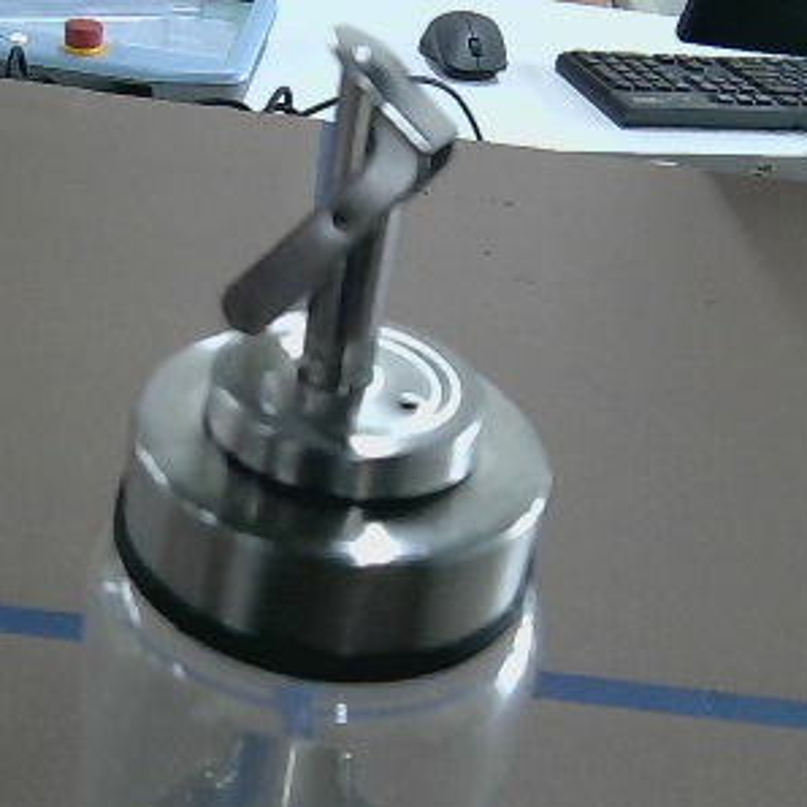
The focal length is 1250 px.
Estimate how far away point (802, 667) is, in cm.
36.7
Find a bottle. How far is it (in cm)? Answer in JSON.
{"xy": [310, 613], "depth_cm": 13.4}
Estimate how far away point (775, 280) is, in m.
0.583
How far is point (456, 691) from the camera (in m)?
0.143
